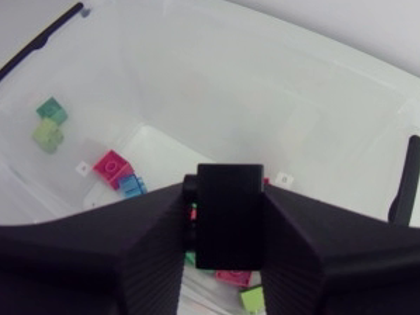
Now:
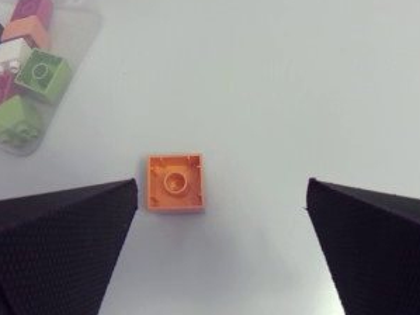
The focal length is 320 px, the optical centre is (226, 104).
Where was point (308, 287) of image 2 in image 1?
out of view
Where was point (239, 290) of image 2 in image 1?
out of view
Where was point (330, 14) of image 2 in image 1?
out of view
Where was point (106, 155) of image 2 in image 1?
out of view
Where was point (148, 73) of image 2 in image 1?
hidden
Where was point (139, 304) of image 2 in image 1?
out of view
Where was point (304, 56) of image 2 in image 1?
out of view
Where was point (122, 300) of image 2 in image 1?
out of view
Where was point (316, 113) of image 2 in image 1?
out of view
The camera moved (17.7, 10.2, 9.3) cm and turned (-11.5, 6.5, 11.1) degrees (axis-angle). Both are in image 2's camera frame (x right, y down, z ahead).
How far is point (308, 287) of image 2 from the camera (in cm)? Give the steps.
In image 1: out of view, so can't triangulate
Depth by eye: about 16.6 cm
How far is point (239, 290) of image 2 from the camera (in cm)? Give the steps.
In image 1: out of view, so can't triangulate
Depth by eye: about 16.6 cm
